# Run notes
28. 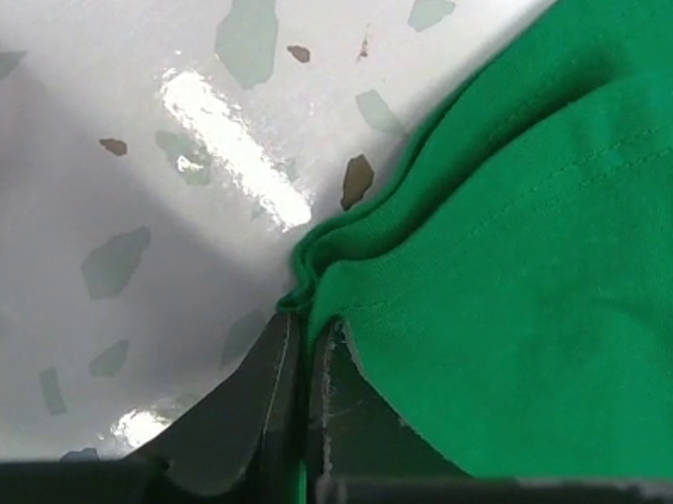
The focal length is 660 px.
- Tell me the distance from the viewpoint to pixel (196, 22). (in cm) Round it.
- 13 cm
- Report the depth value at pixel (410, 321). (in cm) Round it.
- 16 cm
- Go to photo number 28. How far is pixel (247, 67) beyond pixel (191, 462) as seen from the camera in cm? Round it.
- 6 cm
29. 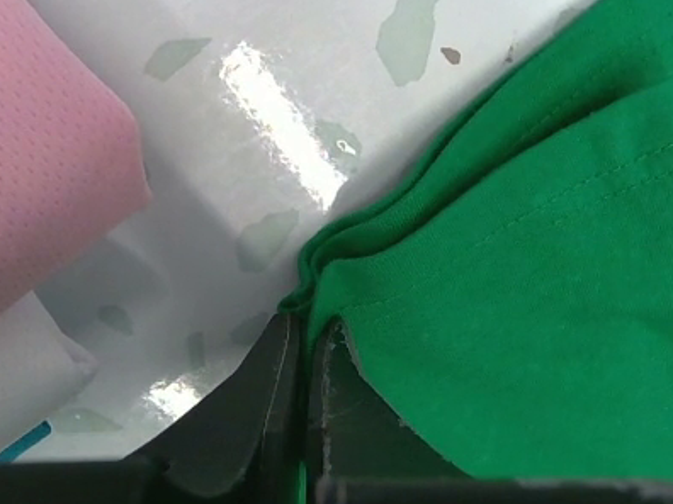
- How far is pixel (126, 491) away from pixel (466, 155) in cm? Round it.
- 12 cm
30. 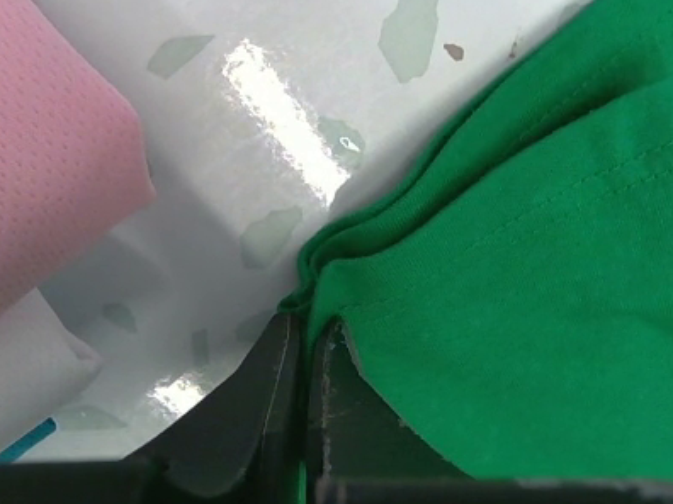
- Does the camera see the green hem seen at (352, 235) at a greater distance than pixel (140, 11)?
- Yes
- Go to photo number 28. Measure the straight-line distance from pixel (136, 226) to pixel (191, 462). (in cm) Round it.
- 7 cm
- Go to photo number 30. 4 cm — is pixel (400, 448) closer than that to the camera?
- No
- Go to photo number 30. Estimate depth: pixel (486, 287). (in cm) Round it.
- 16 cm
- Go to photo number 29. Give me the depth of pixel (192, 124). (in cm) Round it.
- 13 cm
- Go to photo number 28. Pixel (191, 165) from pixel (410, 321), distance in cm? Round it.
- 6 cm
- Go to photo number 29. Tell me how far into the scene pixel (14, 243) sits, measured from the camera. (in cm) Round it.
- 8 cm
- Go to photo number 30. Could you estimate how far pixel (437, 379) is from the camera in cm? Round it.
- 17 cm
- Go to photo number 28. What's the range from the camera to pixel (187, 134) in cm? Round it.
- 13 cm
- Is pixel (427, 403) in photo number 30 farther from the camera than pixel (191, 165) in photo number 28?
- Yes
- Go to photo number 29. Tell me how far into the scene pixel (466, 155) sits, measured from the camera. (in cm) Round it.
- 15 cm
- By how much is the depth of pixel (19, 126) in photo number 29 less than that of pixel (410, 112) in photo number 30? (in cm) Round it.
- 7 cm
